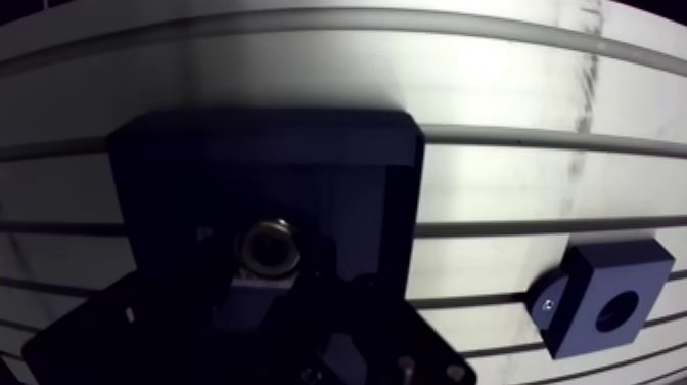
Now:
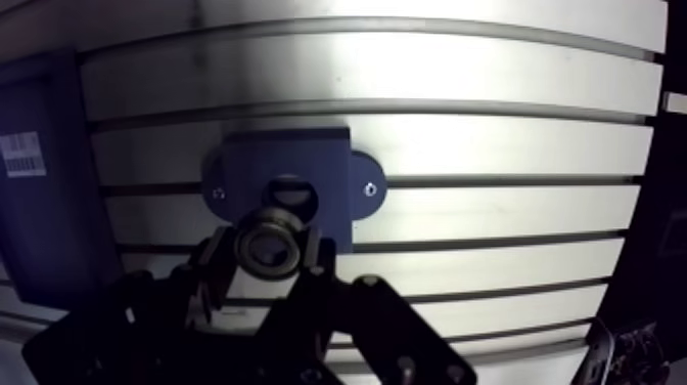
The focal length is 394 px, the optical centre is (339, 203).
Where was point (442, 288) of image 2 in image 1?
[646, 351]
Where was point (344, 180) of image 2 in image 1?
[656, 290]
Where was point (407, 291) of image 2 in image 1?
[626, 357]
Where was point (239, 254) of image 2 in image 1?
on the gripper
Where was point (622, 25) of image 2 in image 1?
out of view
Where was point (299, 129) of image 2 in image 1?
[627, 243]
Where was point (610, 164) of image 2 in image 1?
out of view
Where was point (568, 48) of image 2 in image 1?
out of view
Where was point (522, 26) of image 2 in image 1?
out of view
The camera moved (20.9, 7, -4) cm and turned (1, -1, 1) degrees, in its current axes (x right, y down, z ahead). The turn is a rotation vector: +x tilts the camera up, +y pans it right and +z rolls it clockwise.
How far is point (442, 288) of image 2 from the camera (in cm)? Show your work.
Same point in image 1: (646, 351)
Lens distortion: too large to triangulate
Depth by eye ≈ 29.2 cm
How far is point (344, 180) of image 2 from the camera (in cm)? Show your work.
Same point in image 1: (656, 290)
Lens distortion: too large to triangulate
Depth by eye ≈ 22.6 cm
